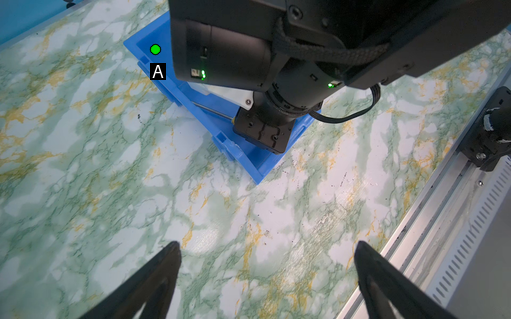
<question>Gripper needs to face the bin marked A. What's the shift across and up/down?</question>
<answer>left 146 millimeters; up 95 millimeters</answer>
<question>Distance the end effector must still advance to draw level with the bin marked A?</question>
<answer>225 millimeters</answer>
